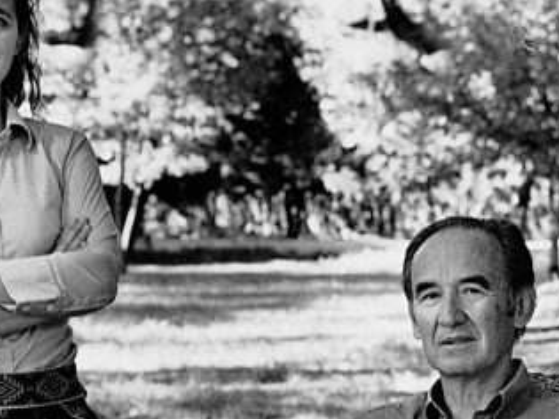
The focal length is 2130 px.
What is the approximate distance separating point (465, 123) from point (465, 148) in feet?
2.62

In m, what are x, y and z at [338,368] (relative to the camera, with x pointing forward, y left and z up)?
(15.65, -0.43, -1.17)

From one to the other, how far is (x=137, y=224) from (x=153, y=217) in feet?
36.3

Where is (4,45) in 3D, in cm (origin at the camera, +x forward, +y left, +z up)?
(391, 50, 30)

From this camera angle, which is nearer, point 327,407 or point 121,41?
point 327,407

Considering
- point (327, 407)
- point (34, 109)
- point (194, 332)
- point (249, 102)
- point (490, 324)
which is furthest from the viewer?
point (249, 102)

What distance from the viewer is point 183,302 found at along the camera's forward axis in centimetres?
2636

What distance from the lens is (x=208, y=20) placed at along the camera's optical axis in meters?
38.3

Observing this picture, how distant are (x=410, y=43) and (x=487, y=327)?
25333 mm

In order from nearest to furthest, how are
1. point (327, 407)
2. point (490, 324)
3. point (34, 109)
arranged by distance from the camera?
1. point (490, 324)
2. point (34, 109)
3. point (327, 407)

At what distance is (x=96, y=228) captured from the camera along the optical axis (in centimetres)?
405

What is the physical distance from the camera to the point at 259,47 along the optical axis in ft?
133

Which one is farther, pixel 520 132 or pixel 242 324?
pixel 520 132

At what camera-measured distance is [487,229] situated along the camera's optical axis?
3.47 meters

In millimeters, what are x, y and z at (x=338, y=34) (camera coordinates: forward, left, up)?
(44751, -1230, 3669)

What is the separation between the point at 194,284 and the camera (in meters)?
33.0

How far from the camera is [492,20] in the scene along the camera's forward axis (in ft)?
117

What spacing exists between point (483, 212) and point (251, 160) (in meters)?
5.71

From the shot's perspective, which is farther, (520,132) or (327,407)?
(520,132)

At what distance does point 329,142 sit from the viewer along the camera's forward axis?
2066 inches

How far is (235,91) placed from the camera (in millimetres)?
40369

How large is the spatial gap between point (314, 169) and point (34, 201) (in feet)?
161

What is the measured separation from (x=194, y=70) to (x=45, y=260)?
114 feet
